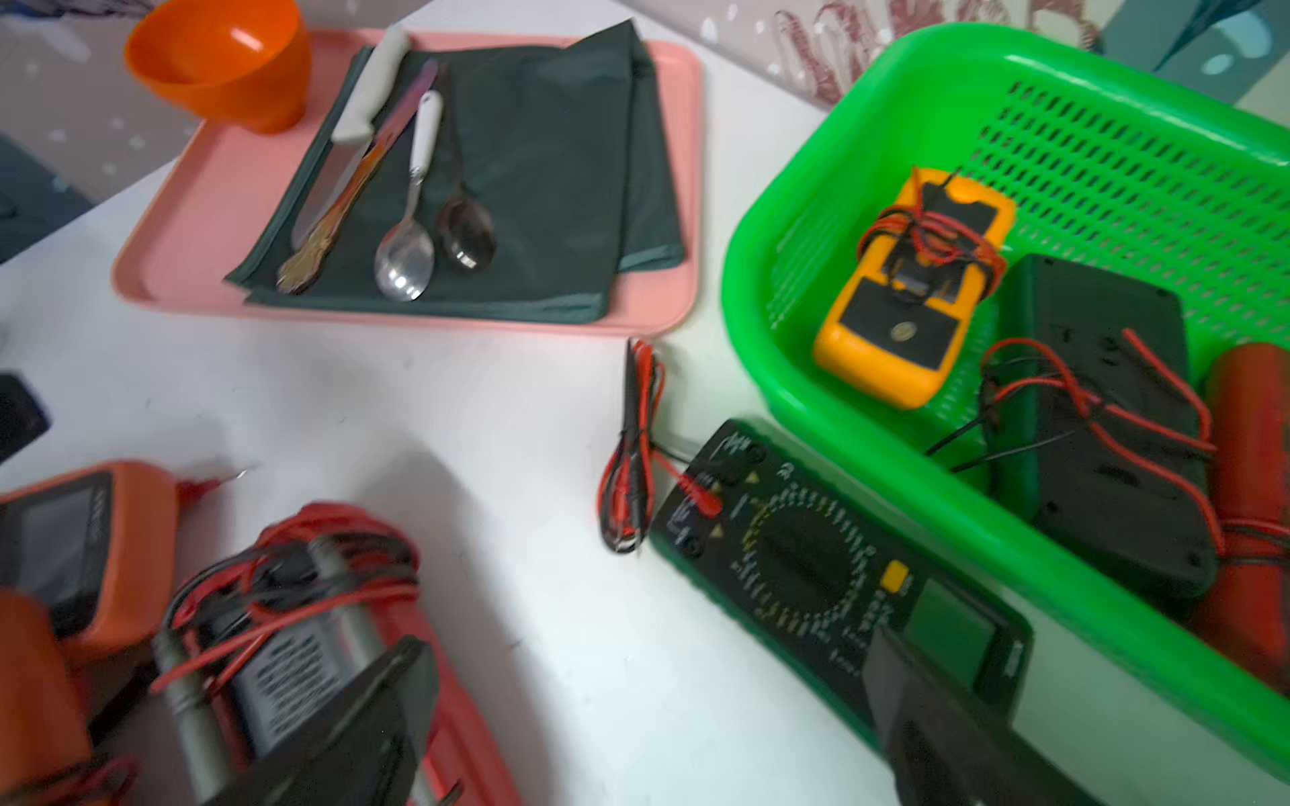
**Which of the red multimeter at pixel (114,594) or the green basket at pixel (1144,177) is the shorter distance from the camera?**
The closer one is the red multimeter.

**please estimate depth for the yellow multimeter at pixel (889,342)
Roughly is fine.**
That's 24 centimetres.

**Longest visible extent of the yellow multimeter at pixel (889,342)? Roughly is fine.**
It's about 14 centimetres long.

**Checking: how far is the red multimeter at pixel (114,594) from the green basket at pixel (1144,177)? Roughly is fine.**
Around 54 centimetres.

